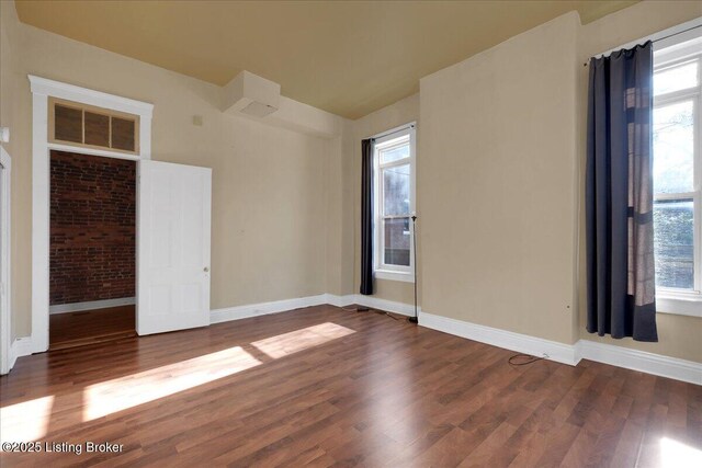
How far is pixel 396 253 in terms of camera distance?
5336 mm

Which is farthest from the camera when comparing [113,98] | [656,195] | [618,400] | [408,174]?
[408,174]

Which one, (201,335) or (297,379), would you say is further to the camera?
(201,335)

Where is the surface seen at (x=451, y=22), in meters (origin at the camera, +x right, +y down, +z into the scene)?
(0.98, -2.08, 3.23)

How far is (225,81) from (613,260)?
487 centimetres

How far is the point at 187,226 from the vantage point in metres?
4.16

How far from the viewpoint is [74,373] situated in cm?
286

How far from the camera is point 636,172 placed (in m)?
2.79

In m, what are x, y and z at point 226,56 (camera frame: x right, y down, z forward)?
(-1.45, -2.07, 3.84)

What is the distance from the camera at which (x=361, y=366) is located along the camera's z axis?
3029 mm

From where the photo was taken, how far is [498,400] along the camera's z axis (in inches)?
94.5

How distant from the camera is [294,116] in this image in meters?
5.07

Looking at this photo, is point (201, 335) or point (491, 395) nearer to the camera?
point (491, 395)

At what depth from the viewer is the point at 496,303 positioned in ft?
11.8

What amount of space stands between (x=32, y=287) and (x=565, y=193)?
5299 millimetres

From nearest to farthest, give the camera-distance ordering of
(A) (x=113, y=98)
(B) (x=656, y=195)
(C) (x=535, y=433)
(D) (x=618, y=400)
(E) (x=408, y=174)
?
(C) (x=535, y=433) < (D) (x=618, y=400) < (B) (x=656, y=195) < (A) (x=113, y=98) < (E) (x=408, y=174)

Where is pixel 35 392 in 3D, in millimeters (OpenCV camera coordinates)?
(-2393, 1207, 2498)

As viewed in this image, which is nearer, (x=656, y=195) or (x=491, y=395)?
(x=491, y=395)

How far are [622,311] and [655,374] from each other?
1.90ft

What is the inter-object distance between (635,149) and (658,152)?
1.23 feet

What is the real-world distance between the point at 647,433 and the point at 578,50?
320 centimetres

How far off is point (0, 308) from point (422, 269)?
167 inches

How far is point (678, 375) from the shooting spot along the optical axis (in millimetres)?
2725
